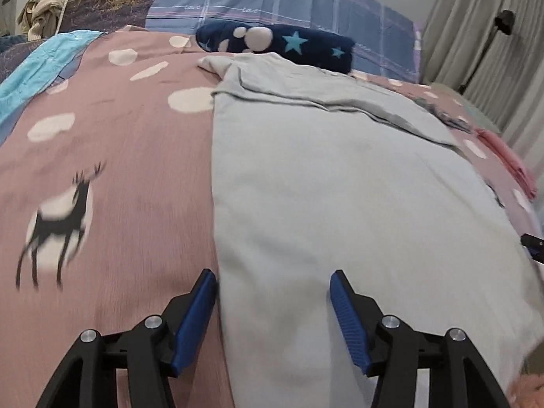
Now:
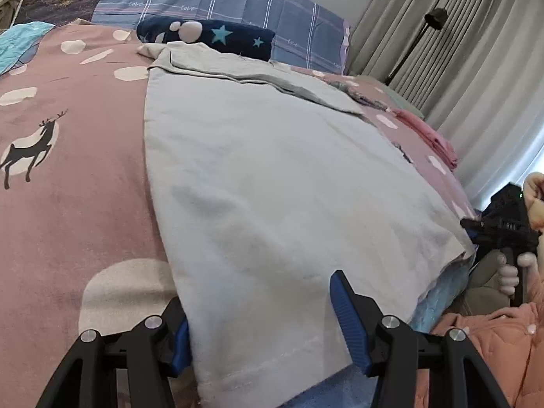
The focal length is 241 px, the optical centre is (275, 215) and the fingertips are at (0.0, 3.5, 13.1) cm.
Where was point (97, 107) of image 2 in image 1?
[147, 161]
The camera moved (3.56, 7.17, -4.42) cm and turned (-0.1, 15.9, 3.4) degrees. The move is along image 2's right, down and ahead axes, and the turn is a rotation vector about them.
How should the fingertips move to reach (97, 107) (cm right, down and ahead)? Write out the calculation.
Same point in image 1: (147, 161)
Lens distortion: too large to triangulate
Depth by eye ≈ 16.8 cm
Right of the camera ≈ -17.3 cm
Down from the camera ≈ -10.4 cm
Offset = (right, down, depth) - fingertips = (-17.3, -10.4, 16.8) - (0.0, 3.5, 13.1) = (-17.3, -13.9, 3.7) cm
Between the fingers? no
